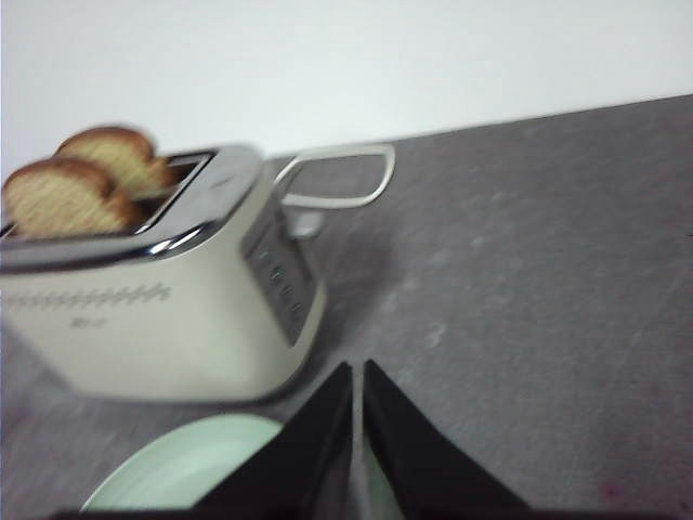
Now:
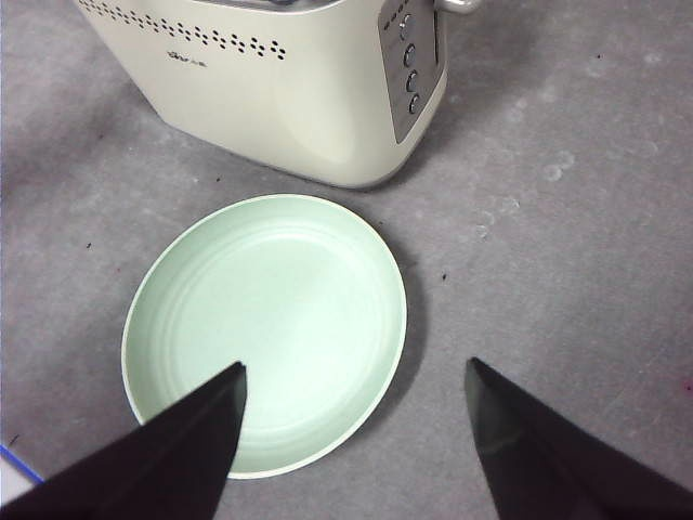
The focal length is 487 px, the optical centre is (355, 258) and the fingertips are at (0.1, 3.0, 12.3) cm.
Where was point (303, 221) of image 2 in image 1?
[218, 445]
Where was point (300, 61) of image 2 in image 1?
[183, 295]
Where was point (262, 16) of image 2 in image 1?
[145, 267]
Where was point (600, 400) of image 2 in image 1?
out of view
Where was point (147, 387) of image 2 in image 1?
out of view
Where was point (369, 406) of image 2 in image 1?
out of view
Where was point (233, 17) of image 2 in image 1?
[121, 275]
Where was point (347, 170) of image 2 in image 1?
[252, 385]
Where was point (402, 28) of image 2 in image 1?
[265, 255]
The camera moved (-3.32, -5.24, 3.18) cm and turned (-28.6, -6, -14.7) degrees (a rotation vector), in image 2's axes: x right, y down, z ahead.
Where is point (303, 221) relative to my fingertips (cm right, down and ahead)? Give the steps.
Same point in image 1: (218, 445)
Lens distortion: small
With the camera's turn undone = (218, 445) rotated by (28.6, 6, 14.7) degrees = (267, 163)
Disparity in y = 163 − 221 = -58 px
Pixels from centre = 163 − 258 = -95 px
Depth = (focal length × move down − pixels from centre × move ahead) ÷ disparity = (487 × (-5.24) − (-95) × 3.18) ÷ (-58) = (-2551.88 − (-302.1)) ÷ (-58) = -2249.78 ÷ (-58) = 38.8 cm
Right of the camera = (x − centre x) × depth ÷ focal length = (303 − 355) × 38.8 ÷ 487 = -4.1 cm
Down from the camera = (y − centre y) × depth ÷ focal length = (221 − 258) × 38.8 ÷ 487 = -2.9 cm
From the fingertips = (right, down, depth) − fingertips = (-4.1, -2.9, 38.8) − (0.1, 3.0, 12.3) = (-4.2, -5.9, 26.5) cm
Is that point where the fingertips would close? no
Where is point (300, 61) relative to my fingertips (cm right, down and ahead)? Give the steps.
Same point in image 1: (183, 295)
Lens distortion: small
With the camera's turn undone = (183, 295) rotated by (28.6, 6, 14.7) degrees = (252, 0)
Disparity in y = 0 − 61 = -61 px
Pixels from centre = 0 − 258 = -258 px
Depth = (focal length × move down − pixels from centre × move ahead) ÷ disparity = (487 × (-5.24) − (-258) × 3.18) ÷ (-61) = (-2551.88 − (-820.44)) ÷ (-61) = -1731.44 ÷ (-61) = 28.4 cm
Right of the camera = (x − centre x) × depth ÷ focal length = (300 − 355) × 28.4 ÷ 487 = -3.2 cm
Down from the camera = (y − centre y) × depth ÷ focal length = (61 − 258) × 28.4 ÷ 487 = -11.5 cm
From the fingertips = (right, down, depth) − fingertips = (-3.2, -11.5, 28.4) − (0.1, 3.0, 12.3) = (-3.3, -14.5, 16.1) cm
Is that point where the fingertips would close? no
